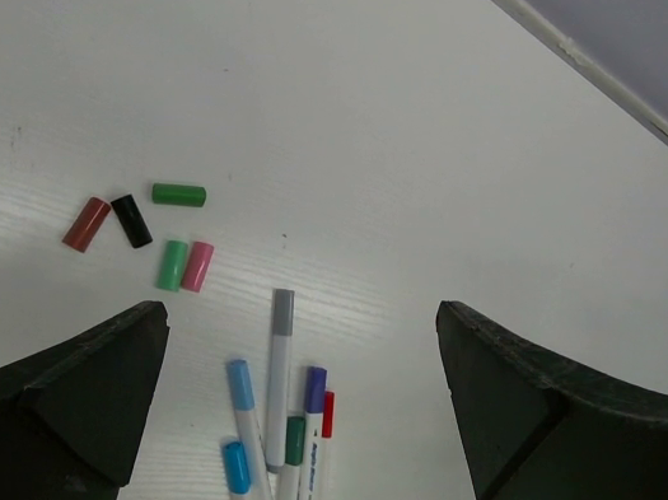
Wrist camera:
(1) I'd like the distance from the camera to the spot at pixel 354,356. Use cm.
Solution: Approx. 37 centimeters
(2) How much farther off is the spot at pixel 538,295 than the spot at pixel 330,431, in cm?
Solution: Approx. 13 centimeters
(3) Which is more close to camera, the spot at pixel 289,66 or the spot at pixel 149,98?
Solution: The spot at pixel 149,98
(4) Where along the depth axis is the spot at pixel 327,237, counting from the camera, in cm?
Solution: Approx. 35 centimeters
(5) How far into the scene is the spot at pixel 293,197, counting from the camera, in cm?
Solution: Approx. 34 centimeters
